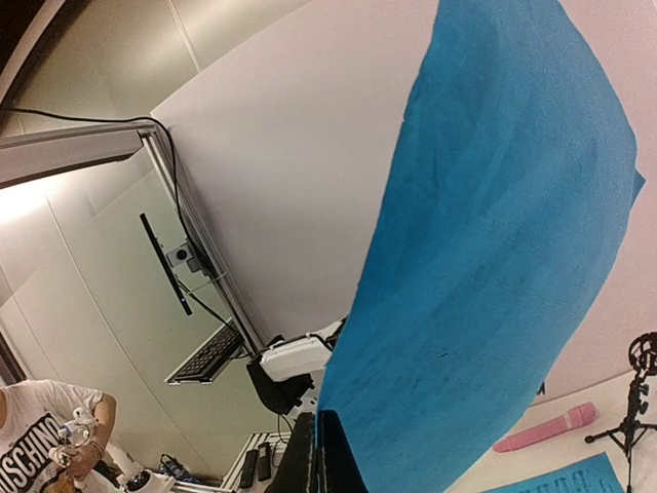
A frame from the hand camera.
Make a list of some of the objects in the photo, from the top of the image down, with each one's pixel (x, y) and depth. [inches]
- black monitor: [172, 279], 23.7 in
- black keyboard: [202, 367], 31.2 in
- pink microphone: [584, 414], 20.7 in

